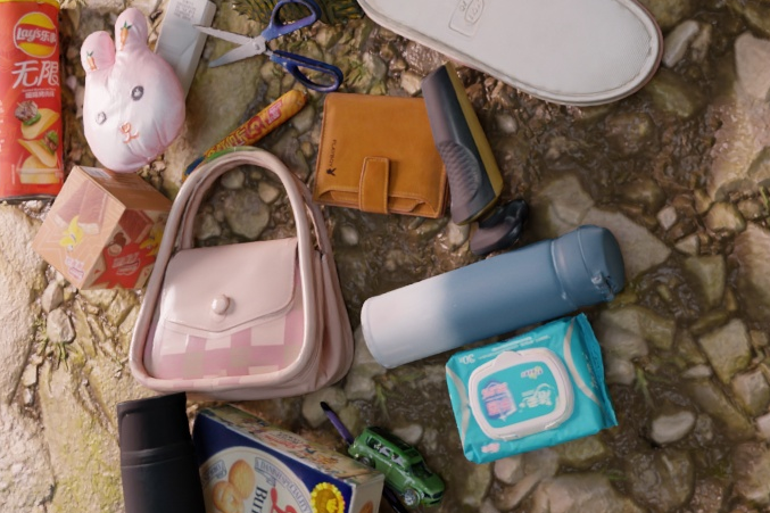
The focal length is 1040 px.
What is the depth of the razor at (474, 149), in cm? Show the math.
Edge pixels: (423, 80), (511, 247)
Actual span across the view ≈ 15.8 cm
Apparent span = √((511 − 423)² + (247 − 80)²) = 189 px
Depth = focal length × actual span ÷ apparent span = 1040 × 15.8 ÷ 189 = 86.9 cm
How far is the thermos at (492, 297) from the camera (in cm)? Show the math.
Edge pixels: (363, 341), (622, 255)
Actual span across the view ≈ 22.6 cm
Apparent span = √((622 − 363)² + (341 − 255)²) = 273 px
Depth = focal length × actual span ÷ apparent span = 1040 × 22.6 ÷ 273 = 86.1 cm
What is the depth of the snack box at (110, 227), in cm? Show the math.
Edge pixels: (136, 174), (75, 287)
Actual span across the view ≈ 12.5 cm
Apparent span = √((136 − 75)² + (287 − 174)²) = 128 px
Depth = focal length × actual span ÷ apparent span = 1040 × 12.5 ÷ 128 = 101.6 cm
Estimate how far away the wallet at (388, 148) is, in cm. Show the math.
Edge pixels: (313, 181), (447, 181)
Actual span across the view ≈ 12.1 cm
Apparent span = 447 − 313 = 134 px
Depth = focal length × actual span ÷ apparent span = 1040 × 12.1 ÷ 134 = 93.9 cm
